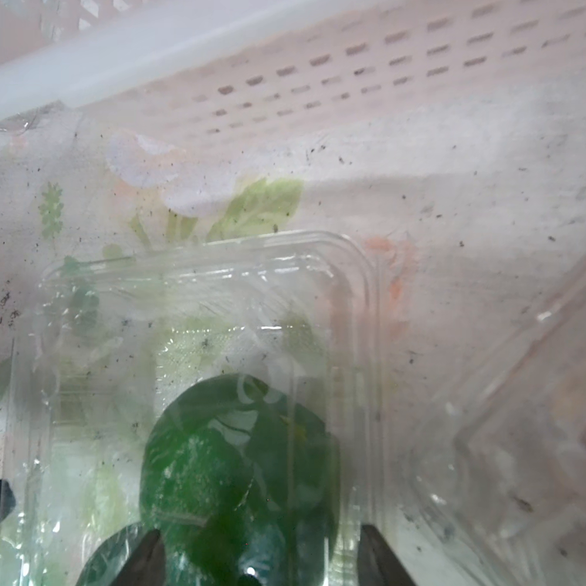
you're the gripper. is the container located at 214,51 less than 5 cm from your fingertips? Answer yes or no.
no
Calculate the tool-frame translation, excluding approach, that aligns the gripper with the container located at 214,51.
left: 1.1 cm, up: 9.9 cm
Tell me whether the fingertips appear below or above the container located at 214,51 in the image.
below
